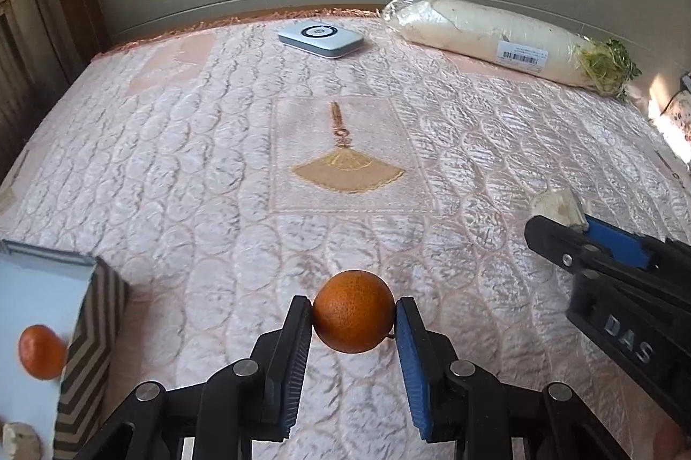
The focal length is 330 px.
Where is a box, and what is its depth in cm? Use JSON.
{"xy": [87, 351], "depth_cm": 12.0}
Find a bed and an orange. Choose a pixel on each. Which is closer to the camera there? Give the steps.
Bed: at (227, 178), depth ~ 22.0 cm
Orange: at (354, 312), depth ~ 11.1 cm
Compare the depths: 11.1 < 22.0
Closer: orange
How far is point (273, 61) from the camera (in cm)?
32.1
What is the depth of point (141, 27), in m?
0.512
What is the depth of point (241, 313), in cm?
16.5
